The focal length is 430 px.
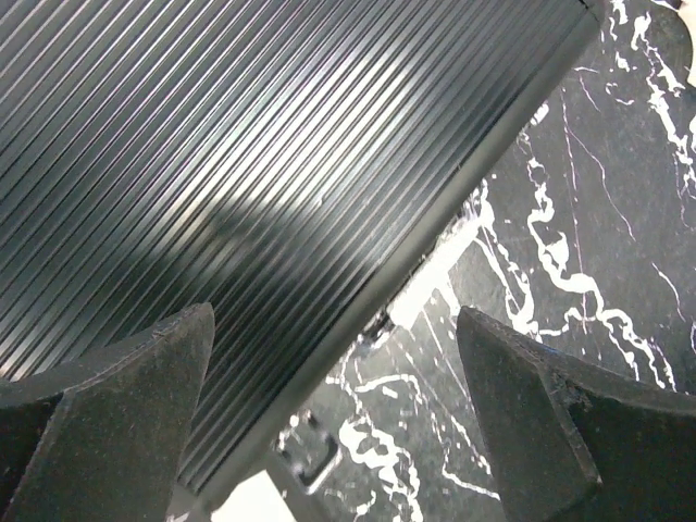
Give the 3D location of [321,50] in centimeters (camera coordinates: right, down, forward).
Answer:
(-0.7, -8.5, 16.8)

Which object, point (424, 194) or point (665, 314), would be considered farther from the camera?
point (665, 314)

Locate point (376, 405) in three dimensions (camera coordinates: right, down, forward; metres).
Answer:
(0.023, 0.086, 0.261)

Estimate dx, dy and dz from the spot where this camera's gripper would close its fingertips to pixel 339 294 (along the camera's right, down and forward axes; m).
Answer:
(0.002, -0.006, 0.031)

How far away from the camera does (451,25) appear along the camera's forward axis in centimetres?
17.7

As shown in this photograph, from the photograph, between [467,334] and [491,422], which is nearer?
[491,422]

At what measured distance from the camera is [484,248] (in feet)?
0.864

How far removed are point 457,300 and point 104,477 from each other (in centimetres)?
21.8

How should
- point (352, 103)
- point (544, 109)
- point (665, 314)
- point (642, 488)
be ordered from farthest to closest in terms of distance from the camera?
point (665, 314) > point (544, 109) > point (352, 103) > point (642, 488)

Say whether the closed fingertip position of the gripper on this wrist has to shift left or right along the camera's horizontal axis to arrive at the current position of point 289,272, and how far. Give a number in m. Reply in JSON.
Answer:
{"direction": "left", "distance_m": 0.019}

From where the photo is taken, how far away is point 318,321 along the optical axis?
180 millimetres

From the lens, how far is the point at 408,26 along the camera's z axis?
0.174m

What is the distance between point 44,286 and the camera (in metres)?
0.156

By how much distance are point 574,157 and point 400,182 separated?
0.156 metres

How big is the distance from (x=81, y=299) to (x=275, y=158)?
9.2cm

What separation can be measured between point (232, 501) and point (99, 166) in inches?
7.11

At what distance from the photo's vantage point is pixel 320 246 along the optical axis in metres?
0.176

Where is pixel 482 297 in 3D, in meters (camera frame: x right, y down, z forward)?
(0.089, 0.021, 0.267)

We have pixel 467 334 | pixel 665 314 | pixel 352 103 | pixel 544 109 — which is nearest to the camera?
pixel 467 334

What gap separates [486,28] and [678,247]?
0.226 meters

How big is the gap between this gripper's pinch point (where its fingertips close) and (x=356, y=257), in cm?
3.8

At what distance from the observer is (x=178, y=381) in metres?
0.120

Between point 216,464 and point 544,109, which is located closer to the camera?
point 216,464

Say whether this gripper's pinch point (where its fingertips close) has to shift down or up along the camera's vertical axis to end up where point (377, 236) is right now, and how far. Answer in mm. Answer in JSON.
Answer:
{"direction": "up", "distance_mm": 30}

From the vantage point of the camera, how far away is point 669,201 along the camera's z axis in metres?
0.288

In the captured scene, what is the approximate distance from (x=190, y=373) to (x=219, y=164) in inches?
3.14

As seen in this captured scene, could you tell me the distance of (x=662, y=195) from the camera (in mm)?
287
